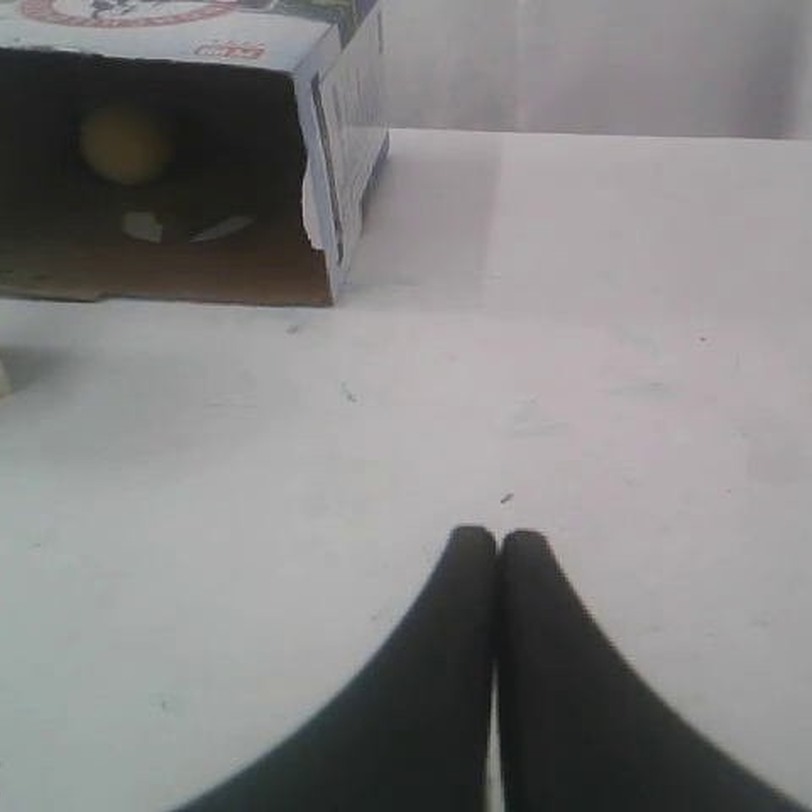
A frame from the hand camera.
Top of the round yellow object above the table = 5 cm
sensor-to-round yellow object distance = 57 cm
